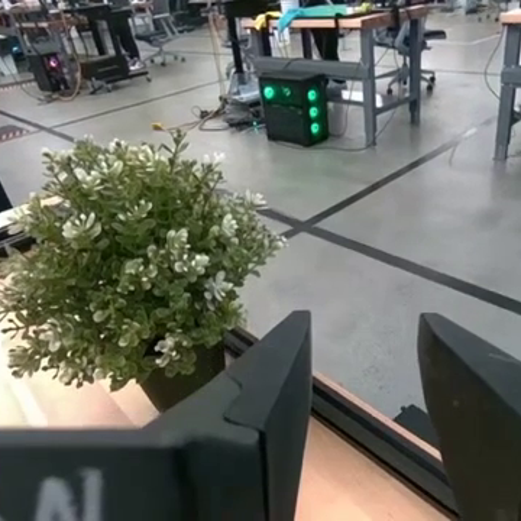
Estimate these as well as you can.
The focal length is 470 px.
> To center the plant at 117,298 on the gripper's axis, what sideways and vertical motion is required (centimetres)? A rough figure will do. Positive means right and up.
(-13, -6)
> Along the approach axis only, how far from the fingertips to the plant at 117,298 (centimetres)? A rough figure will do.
15
